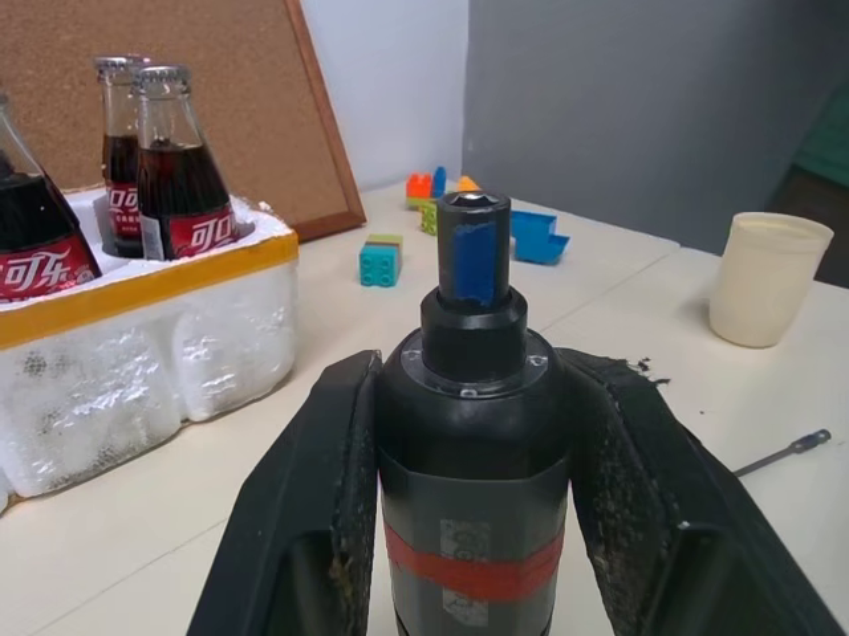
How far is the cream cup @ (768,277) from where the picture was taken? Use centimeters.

~35.6 centimeters

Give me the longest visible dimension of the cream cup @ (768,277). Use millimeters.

~99 millimeters

